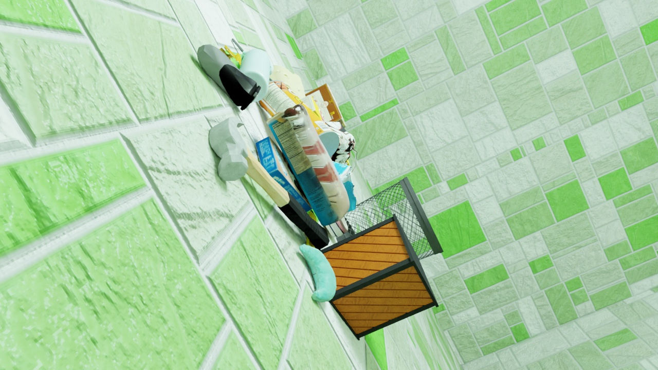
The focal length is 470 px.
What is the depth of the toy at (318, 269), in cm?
82.3
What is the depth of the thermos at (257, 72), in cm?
101.1
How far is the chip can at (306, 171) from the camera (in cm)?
89.6
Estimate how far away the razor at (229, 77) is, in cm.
82.0
